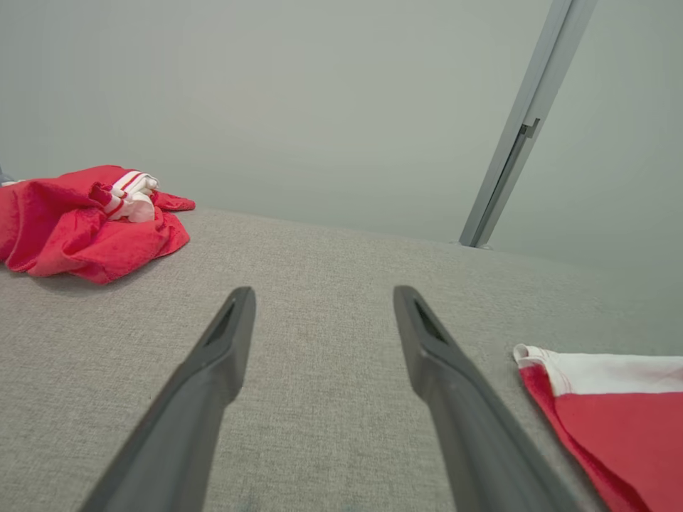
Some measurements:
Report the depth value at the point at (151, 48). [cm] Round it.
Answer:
Its depth is about 57 cm.
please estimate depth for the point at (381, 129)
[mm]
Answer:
It's about 642 mm away.
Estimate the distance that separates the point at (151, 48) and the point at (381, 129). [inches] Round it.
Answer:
About 16 in.
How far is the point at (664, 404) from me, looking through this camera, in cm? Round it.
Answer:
Around 24 cm.
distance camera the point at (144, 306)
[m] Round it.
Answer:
The point at (144, 306) sits about 0.26 m away.
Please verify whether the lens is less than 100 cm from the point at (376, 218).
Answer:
Yes.
